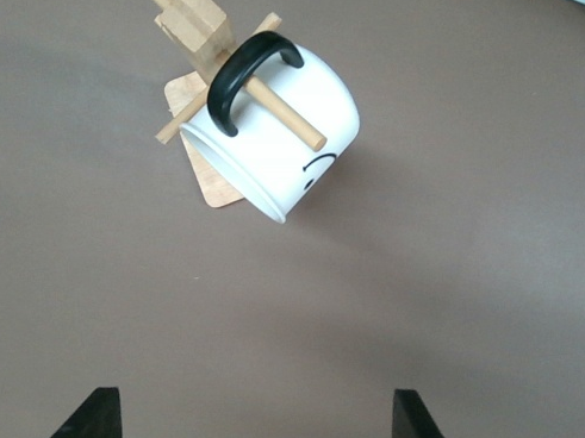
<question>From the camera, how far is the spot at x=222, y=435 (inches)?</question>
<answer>About 22.9 in.</answer>
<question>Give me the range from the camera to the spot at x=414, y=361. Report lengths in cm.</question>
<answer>It's 58.0 cm away.</answer>
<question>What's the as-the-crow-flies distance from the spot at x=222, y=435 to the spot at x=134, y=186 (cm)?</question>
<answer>roughly 33.7 cm</answer>
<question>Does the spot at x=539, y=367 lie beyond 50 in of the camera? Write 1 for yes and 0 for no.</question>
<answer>0</answer>
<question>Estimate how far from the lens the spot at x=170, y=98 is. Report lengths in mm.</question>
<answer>557 mm.</answer>
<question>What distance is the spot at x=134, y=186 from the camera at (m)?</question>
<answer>It's about 0.569 m away.</answer>
